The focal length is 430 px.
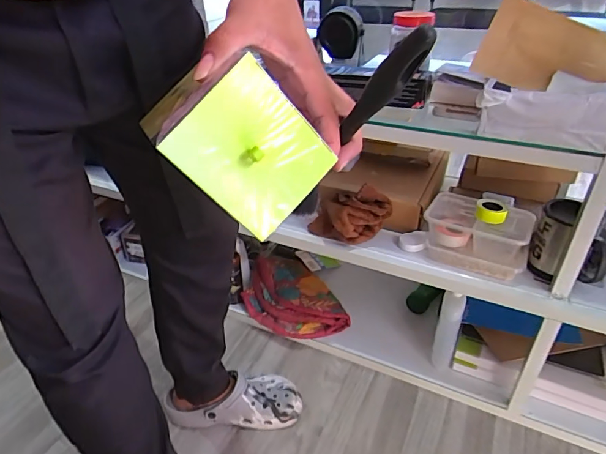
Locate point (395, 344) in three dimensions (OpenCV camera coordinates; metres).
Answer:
(0.222, 0.281, 1.022)

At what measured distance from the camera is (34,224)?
1.338 ft

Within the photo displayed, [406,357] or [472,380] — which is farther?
[406,357]

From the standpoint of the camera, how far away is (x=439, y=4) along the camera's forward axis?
2158mm

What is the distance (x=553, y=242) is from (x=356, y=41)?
0.52 m

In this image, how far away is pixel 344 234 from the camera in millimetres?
784

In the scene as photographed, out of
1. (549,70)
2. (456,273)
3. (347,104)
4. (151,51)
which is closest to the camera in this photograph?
(347,104)

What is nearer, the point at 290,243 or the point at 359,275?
the point at 290,243

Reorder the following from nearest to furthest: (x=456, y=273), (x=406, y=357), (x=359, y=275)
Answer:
(x=456, y=273)
(x=406, y=357)
(x=359, y=275)

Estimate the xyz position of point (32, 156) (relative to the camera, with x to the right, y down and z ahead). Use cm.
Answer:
(-25.2, -6.5, 39.7)

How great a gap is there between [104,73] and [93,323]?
0.879ft

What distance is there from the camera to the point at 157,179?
0.50m

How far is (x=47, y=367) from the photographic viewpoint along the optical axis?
19.02 inches

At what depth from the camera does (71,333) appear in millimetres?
459

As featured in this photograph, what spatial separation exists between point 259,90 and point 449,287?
24.14 inches

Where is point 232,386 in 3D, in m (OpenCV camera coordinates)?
(-0.137, 0.309, 0.827)

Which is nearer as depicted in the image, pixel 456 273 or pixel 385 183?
pixel 456 273

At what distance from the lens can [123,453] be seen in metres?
0.57

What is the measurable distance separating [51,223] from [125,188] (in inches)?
4.91

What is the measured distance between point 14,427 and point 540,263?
3.346 feet

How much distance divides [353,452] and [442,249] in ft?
1.37

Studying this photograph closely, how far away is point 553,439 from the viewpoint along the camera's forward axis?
0.80m

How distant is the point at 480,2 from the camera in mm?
1995
